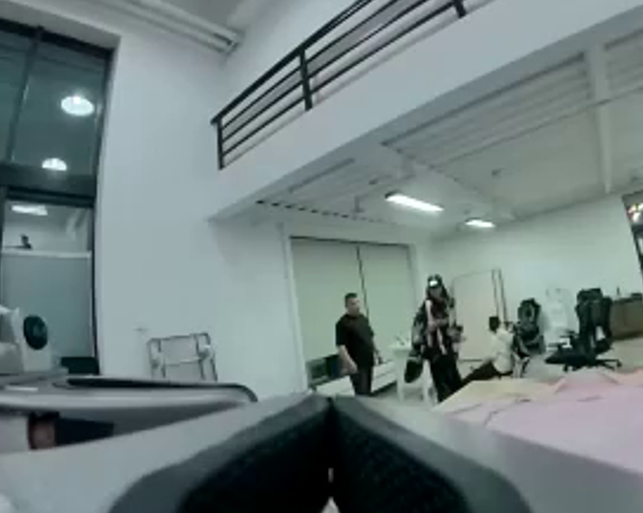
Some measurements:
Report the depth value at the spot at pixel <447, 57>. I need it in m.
Around 1.968 m.
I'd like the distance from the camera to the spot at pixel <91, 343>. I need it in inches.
Around 123.3 in.
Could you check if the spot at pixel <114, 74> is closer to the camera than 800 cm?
Yes.
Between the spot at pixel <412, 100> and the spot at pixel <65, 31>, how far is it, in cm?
Around 402.6 cm.
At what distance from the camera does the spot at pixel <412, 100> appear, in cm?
Around 216.1 cm.
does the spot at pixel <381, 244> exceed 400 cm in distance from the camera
Yes.
